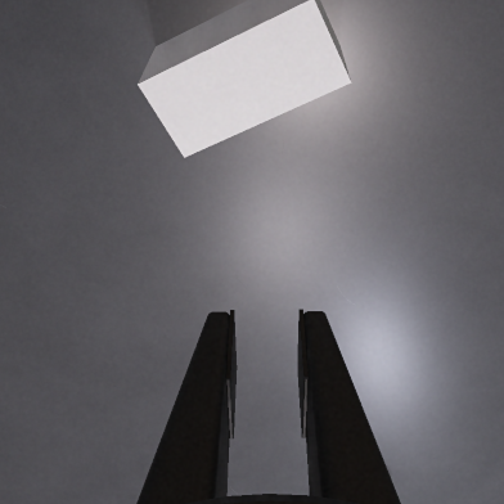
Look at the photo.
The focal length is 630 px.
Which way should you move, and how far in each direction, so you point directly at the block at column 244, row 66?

Jog 0.008 m left and 0.008 m up.

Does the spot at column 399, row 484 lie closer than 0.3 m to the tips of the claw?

no

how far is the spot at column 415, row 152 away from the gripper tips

I estimate 0.211 m.

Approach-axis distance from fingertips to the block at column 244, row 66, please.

About 0.142 m along the axis.

